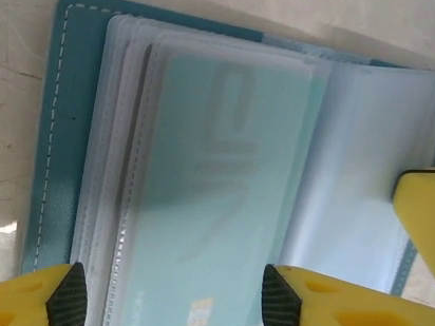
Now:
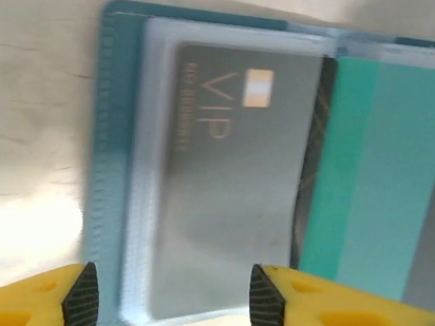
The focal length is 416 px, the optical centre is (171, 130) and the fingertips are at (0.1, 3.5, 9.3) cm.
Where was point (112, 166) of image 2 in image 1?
[58, 182]
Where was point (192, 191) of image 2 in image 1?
[167, 215]
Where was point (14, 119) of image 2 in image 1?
out of view
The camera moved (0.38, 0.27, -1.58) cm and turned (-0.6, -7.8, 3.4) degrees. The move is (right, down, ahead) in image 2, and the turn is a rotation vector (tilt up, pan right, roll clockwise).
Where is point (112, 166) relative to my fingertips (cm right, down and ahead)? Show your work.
In image 1: (58, 182)
Lens distortion: small
Corrected for the turn = (58, 182) rotated by (0.6, 7.8, -3.4) degrees = (120, 181)
Parallax in y = 181 − 166 = 15 px
Pixels from centre = 181 − 130 = 51 px
Depth = (focal length × move down − pixels from centre × move ahead) / parallax = (416 × 0.27 − 51 × (-1.58)) / 15 = (112.32 − (-80.58)) / 15 = 192.9 / 15 = 12.9 cm
Right of the camera = (x − centre x) × depth / focal length = (112 − 171) × 12.9 / 416 = -1.8 cm
Down from the camera = (y − centre y) × depth / focal length = (166 − 130) × 12.9 / 416 = 1.1 cm
From the fingertips = (right, down, depth) − fingertips = (-1.8, 1.1, 12.9) − (0.1, 3.5, 9.3) = (-1.9, -2.4, 3.6) cm
Between the fingers? no
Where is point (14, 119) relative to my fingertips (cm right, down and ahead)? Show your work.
In image 1: out of view, so can't triangulate
Estimated depth ≈ 11.8 cm
Right of the camera = (x − centre x) × depth / focal length = (14 − 171) × 11.8 / 416 = -4.5 cm
Down from the camera = (y − centre y) × depth / focal length = (119 − 130) × 11.8 / 416 = -0.3 cm
From the fingertips = (right, down, depth) − fingertips = (-4.5, -0.3, 11.8) − (0.1, 3.5, 9.3) = (-4.6, -3.8, 2.5) cm
Between the fingers? no
